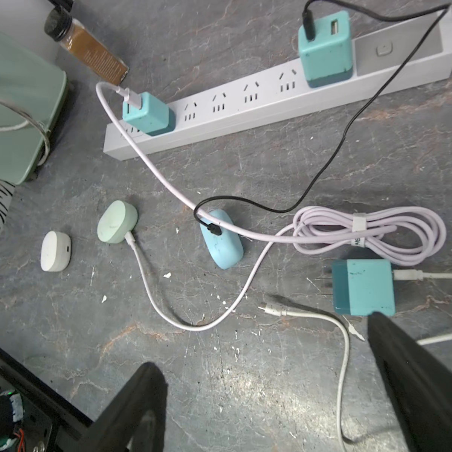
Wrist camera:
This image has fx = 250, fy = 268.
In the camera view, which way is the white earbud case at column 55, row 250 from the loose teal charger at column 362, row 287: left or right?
left
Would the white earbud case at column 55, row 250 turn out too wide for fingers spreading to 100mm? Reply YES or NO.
NO
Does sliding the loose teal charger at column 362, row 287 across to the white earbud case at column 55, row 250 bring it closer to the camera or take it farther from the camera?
farther
